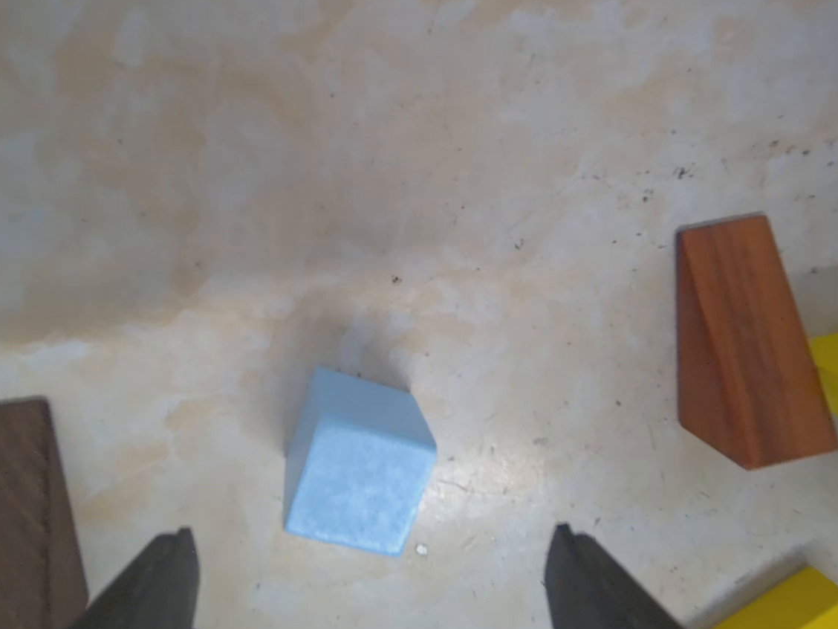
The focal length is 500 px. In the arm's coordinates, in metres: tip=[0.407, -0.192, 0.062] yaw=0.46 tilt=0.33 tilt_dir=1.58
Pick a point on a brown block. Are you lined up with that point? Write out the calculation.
Brown block: at (749, 386)
Going straight down, the gripper lands at: (345, 485)
Offset right in the image ≈ 0.115 m
Offset up in the image ≈ 0.011 m
Image right, in the arm's axes = (cos(yaw), sin(yaw)) = (cos(0.46), sin(0.46)) = (0.896, 0.444)
Image up, in the arm's axes = (-sin(yaw), cos(yaw)) = (-0.444, 0.896)
Move = offset right × image right + offset up × image up = 0.115 × (0.896, 0.444) + 0.011 × (-0.444, 0.896) = (0.098, 0.061) m
Goal = tip + move = (0.407, -0.192) + (0.098, 0.061) = (0.505, -0.131) m
Length of the move = √(0.098² + 0.061²) = 0.115 m
Lined up (within 0.02 m)? 0.115 ≥ 0.02, so no
